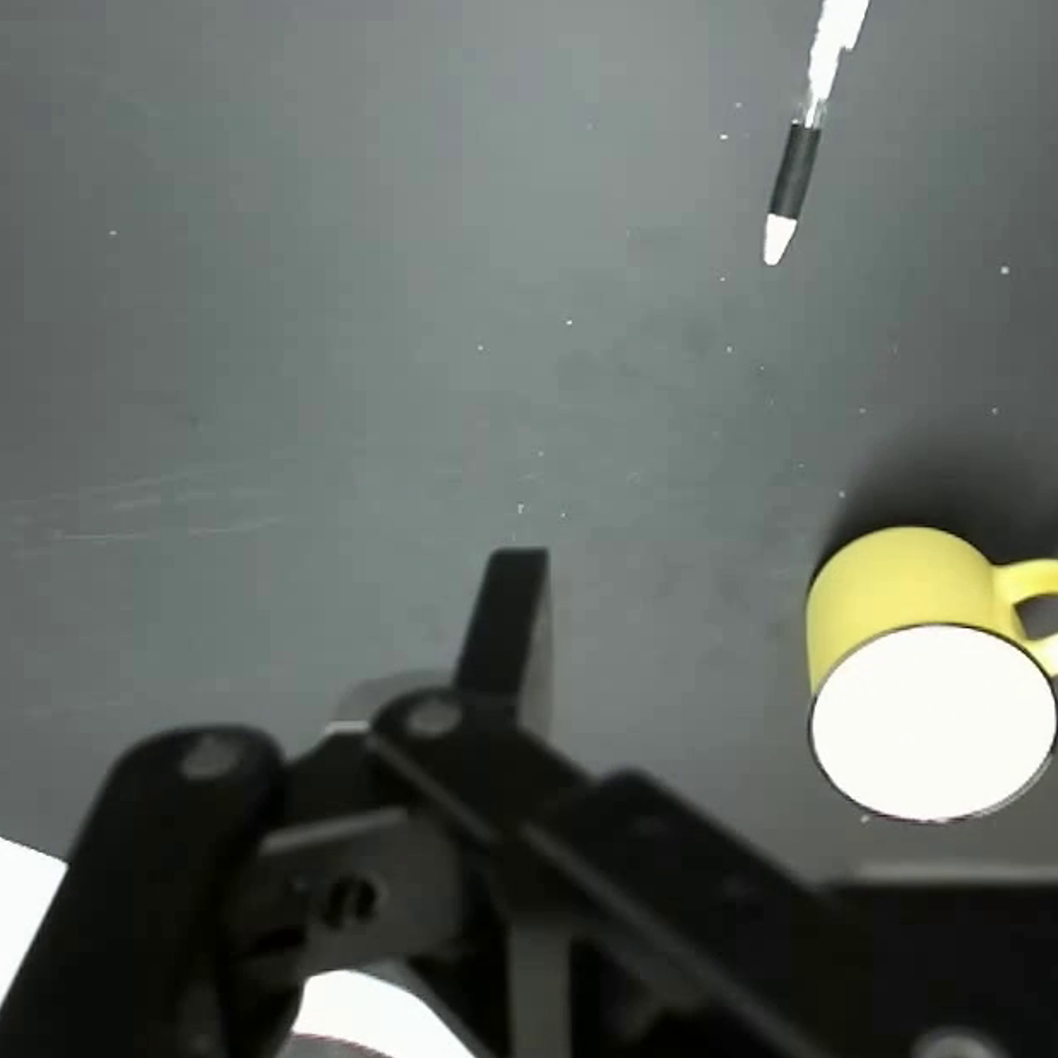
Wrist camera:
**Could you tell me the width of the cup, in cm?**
9.6 centimetres

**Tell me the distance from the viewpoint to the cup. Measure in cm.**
48.3 centimetres

